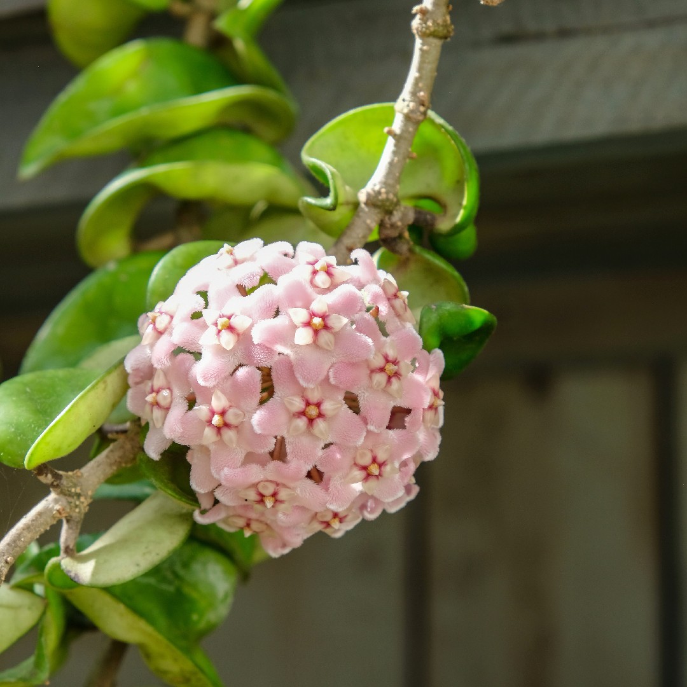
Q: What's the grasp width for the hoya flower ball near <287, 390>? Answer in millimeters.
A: Roughly 45 millimeters
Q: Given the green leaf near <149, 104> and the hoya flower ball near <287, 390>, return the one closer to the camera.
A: The hoya flower ball
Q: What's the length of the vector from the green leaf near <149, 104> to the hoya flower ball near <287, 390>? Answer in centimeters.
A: Roughly 9.9 centimeters
